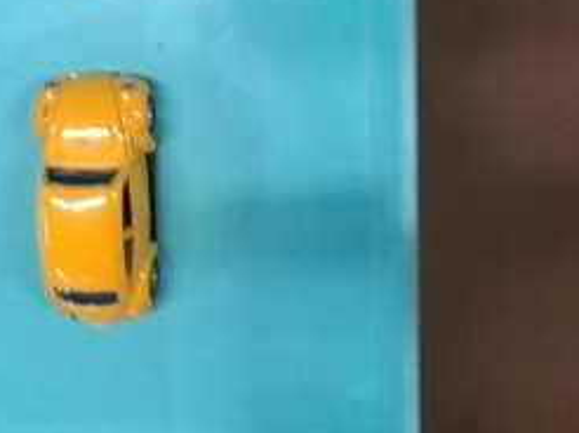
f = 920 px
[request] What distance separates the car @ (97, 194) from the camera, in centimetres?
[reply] Approx. 35 cm.
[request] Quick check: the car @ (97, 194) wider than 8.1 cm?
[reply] Nope.
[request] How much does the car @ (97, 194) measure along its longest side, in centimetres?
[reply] Approx. 10 cm.
